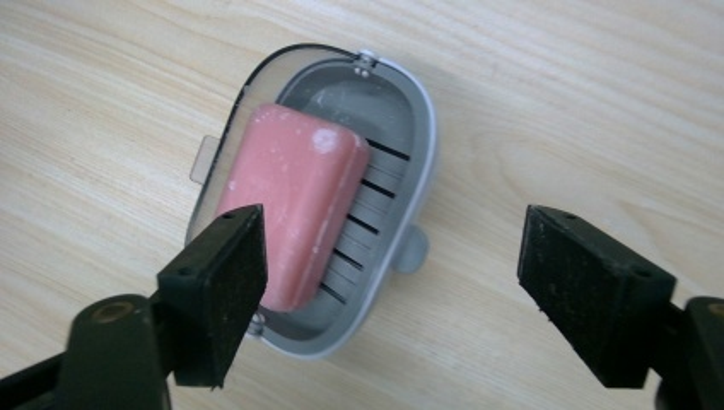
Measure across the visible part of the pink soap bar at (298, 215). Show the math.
Actual size ≈ 5.7 cm
Opposite edges: (226, 186), (339, 231)
Apparent size = √((339 - 226)² + (231 - 186)²) = 122 px
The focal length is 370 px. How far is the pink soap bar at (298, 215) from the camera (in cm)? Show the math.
Distance from the camera = focal length · actual size / apparent size = 370 · 5.7 / 122 = 17.3 cm
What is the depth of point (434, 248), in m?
0.202
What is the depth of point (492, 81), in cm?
19.0
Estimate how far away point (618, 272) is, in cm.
6.7
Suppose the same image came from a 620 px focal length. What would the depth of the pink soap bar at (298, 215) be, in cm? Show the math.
Distance from the camera = focal length · actual size / apparent size = 620 · 5.7 / 122 = 29.0 cm
